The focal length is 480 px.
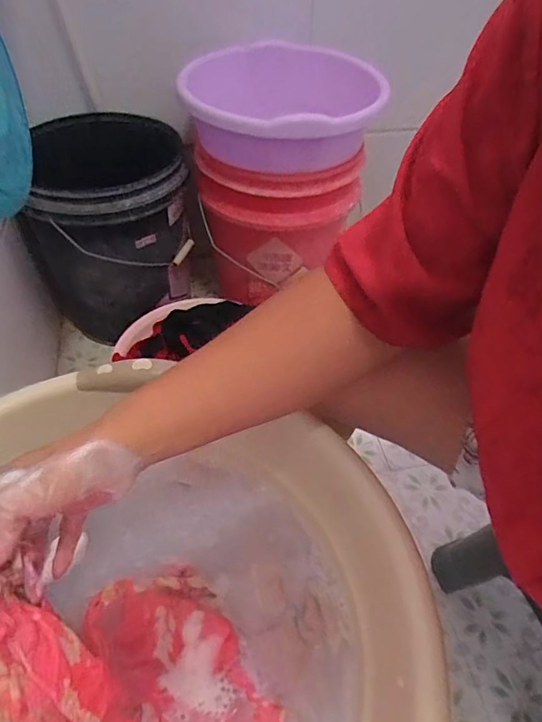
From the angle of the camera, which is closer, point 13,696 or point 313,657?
point 13,696

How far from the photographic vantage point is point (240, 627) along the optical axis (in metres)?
0.389

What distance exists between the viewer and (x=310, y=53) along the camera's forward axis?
0.969m

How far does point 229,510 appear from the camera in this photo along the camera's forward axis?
45.2cm

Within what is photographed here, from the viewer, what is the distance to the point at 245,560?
425 mm

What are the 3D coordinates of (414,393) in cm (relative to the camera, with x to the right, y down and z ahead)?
(11.8, 2.6, 39.3)

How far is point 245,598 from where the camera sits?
40.4 centimetres

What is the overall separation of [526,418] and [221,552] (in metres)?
0.286

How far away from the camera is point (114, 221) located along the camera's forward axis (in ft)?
2.631

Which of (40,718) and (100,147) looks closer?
(40,718)

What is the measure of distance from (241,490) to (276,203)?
20.93 inches

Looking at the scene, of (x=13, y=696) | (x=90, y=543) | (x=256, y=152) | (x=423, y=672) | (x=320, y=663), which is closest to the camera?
(x=13, y=696)

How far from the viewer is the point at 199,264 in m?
1.308

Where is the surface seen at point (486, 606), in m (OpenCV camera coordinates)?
(0.324, 0.371, 0.722)

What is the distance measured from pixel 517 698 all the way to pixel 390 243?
2.254 feet

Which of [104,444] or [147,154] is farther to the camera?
[147,154]

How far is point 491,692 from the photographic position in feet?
2.136

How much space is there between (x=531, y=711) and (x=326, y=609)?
0.458 m

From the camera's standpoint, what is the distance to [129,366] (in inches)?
17.03

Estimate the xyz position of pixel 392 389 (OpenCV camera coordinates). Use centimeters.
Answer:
(10.1, 2.3, 39.5)

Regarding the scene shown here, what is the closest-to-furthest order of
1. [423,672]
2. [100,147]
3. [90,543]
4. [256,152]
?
[423,672] → [90,543] → [256,152] → [100,147]

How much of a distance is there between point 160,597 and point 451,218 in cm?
36.3

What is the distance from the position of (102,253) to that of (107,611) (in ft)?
2.074
